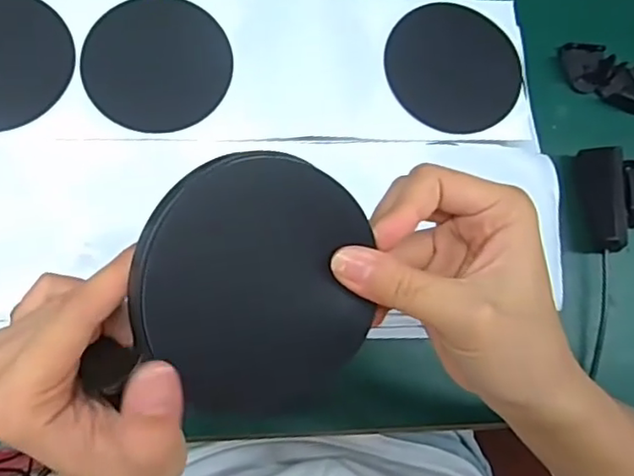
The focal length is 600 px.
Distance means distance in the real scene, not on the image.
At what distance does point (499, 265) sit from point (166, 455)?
0.470 feet

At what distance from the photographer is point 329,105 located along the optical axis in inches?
15.54

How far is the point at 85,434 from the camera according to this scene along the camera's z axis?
212 mm

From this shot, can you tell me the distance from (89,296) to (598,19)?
18.08 inches

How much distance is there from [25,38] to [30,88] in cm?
3.5

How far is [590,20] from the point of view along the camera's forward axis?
48.4 centimetres

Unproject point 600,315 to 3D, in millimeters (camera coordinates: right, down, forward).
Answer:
(193, 50, 432)

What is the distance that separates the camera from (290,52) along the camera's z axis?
1.296ft

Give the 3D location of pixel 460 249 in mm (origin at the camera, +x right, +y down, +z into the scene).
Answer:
(64, 4, 277)

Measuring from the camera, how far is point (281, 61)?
0.39 m

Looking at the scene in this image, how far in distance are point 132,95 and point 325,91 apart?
125 millimetres

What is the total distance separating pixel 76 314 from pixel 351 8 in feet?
0.93

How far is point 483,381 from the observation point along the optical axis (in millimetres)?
249

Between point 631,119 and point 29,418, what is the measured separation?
455 mm

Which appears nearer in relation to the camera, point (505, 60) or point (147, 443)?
point (147, 443)

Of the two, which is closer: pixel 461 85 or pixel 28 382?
pixel 28 382

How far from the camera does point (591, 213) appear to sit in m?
0.44

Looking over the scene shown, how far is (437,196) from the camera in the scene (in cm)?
24.9

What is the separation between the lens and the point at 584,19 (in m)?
0.48

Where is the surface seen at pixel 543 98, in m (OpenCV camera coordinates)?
(0.173, -0.109, 0.465)
